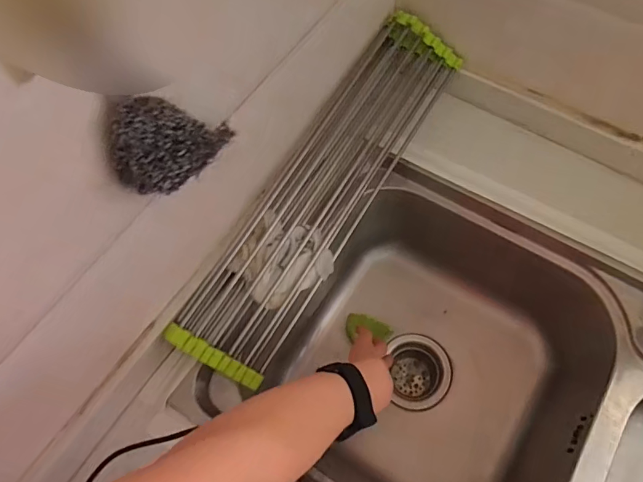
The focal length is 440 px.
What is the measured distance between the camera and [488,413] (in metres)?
0.580

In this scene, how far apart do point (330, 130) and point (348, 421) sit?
13.16 inches

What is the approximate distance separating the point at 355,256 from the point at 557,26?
387 millimetres

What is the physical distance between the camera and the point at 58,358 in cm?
38.3

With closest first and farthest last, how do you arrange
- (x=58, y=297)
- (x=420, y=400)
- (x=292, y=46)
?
1. (x=58, y=297)
2. (x=292, y=46)
3. (x=420, y=400)

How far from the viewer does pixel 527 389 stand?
0.576 m

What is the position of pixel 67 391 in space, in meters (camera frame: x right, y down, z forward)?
(-0.228, 0.137, 0.410)

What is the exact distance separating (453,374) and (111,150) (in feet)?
1.704

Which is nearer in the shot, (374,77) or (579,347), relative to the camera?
(374,77)

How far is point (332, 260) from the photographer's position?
0.496 m

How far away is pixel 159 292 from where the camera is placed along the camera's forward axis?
0.453 metres

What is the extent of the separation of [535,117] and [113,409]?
0.587 m

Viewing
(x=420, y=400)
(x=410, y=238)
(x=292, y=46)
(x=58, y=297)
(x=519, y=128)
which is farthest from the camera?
(x=410, y=238)

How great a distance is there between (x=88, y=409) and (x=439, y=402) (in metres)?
0.432

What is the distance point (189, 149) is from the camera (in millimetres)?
311

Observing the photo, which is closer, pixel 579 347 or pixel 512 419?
pixel 512 419

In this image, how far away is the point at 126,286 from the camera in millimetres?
411

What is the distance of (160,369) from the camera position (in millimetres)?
490

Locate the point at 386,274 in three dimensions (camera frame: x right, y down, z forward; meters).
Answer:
(0.114, 0.058, 0.749)

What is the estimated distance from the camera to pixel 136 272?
16.23 inches

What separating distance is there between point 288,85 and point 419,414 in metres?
0.458

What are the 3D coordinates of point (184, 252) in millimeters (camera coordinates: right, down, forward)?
(-136, 13, 454)

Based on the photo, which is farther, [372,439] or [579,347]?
[579,347]
